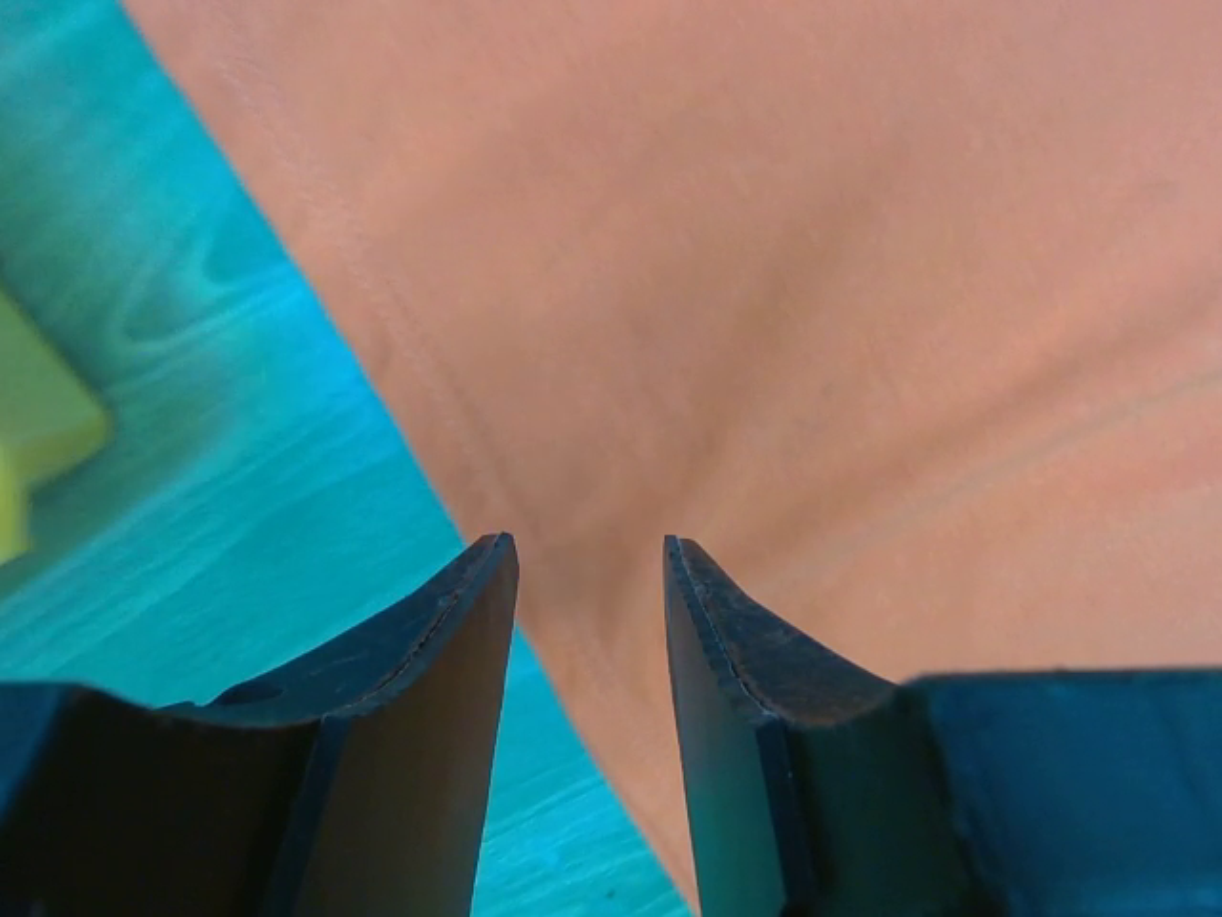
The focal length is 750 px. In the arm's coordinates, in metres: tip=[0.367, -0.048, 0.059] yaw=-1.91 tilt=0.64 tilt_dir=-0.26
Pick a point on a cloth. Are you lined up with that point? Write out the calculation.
Cloth: pixel (829, 291)
Where the gripper would land if it went straight down: (603, 489)
Error right in the image ≈ 0.054 m
Error up in the image ≈ 0.050 m
Image right, in the arm's axes = (cos(yaw), sin(yaw)) = (cos(-1.91), sin(-1.91)) = (-0.333, -0.943)
Image up, in the arm's axes = (-sin(yaw), cos(yaw)) = (0.943, -0.333)
Move = error right * image right + error up * image up = 0.054 * (-0.333, -0.943) + 0.050 * (0.943, -0.333) = (0.029, -0.068) m
New position = tip + move = (0.367, -0.048) + (0.029, -0.068) = (0.396, -0.116) m
Distance to move = sqrt(0.029^2 + (-0.068)^2) = 0.074 m
Lined up (within 0.02 m)? 0.074 >= 0.02, so no
